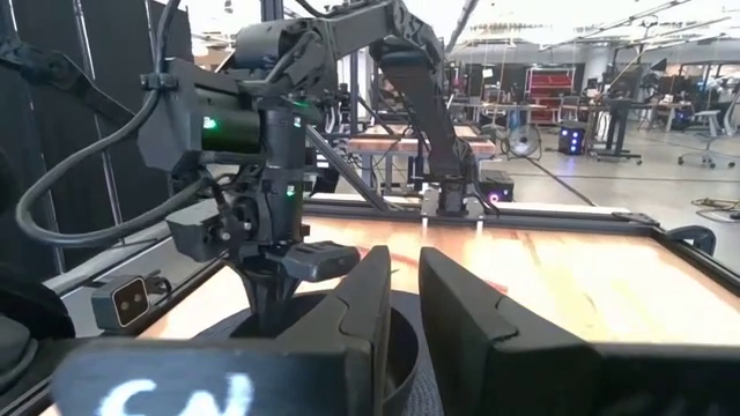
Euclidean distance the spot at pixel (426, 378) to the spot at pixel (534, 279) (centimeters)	26.8
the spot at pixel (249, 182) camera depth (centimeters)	28.6
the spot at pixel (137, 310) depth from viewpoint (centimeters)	40.9
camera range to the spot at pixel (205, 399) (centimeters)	3.4
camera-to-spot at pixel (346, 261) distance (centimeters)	28.9
